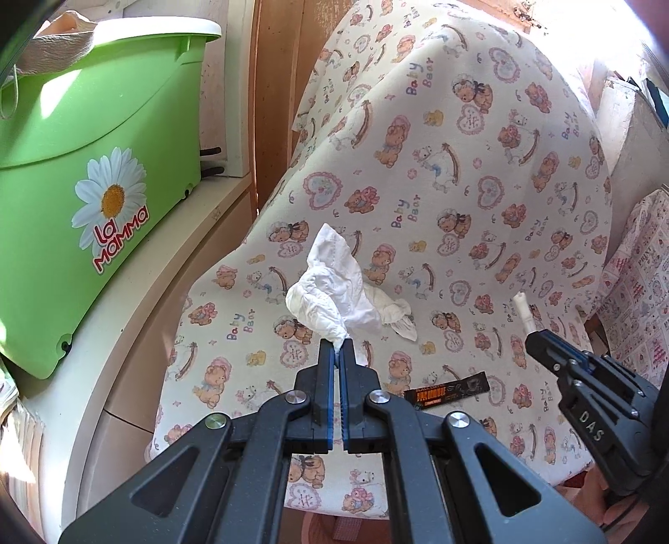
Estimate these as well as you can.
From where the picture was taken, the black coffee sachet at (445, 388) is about 21 cm away.
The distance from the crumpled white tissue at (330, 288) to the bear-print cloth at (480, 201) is 19 cm.
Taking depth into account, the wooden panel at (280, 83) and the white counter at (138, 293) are 49 cm apart.
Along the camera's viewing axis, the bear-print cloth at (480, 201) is 22 cm out.
